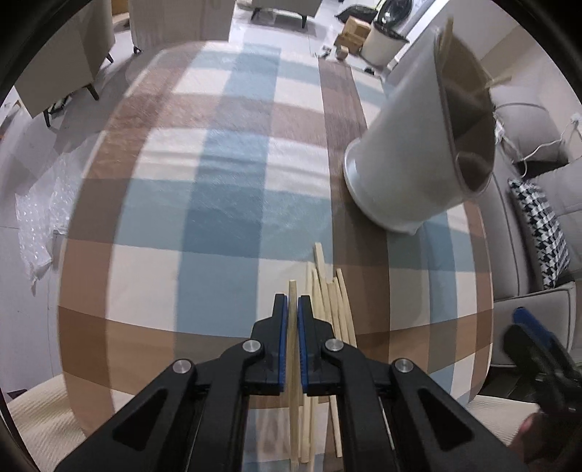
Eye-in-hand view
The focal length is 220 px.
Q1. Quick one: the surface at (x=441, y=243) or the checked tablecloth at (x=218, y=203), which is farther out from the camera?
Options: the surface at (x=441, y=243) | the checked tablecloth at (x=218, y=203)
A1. the surface at (x=441, y=243)

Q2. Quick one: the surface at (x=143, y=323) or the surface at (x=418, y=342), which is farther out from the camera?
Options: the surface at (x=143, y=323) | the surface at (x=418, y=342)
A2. the surface at (x=418, y=342)

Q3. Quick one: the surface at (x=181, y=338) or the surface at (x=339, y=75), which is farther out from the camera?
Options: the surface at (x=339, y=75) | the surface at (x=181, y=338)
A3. the surface at (x=339, y=75)

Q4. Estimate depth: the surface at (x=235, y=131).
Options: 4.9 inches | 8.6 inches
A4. 8.6 inches

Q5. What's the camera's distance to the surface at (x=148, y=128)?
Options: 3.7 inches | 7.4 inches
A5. 7.4 inches

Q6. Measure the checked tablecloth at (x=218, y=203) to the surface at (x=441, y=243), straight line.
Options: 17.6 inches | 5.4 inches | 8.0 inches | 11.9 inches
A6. 11.9 inches

